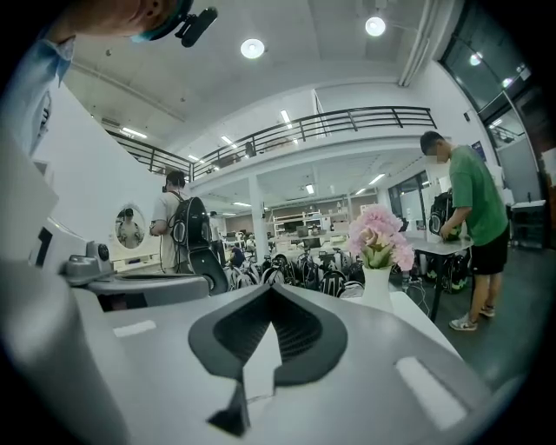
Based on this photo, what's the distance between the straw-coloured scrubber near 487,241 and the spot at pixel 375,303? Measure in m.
straw-coloured scrubber not found
Locate the white vase and estimate the distance from the camera (m).
375,289, 0.21 meters
